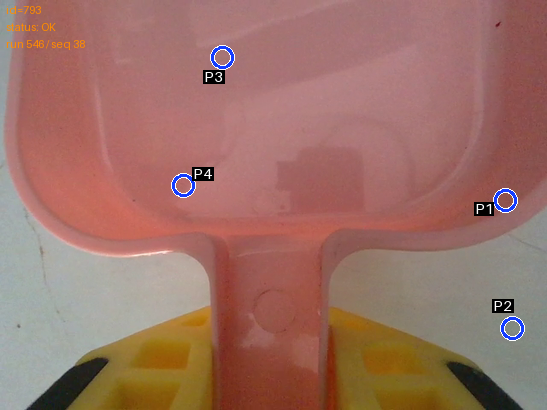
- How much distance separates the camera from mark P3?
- approximately 0.107 m
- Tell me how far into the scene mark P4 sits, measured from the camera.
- approximately 0.110 m
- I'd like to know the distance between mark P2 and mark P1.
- approximately 0.047 m
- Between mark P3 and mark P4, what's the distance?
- approximately 0.043 m
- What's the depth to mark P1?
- approximately 0.075 m
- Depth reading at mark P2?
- approximately 0.098 m
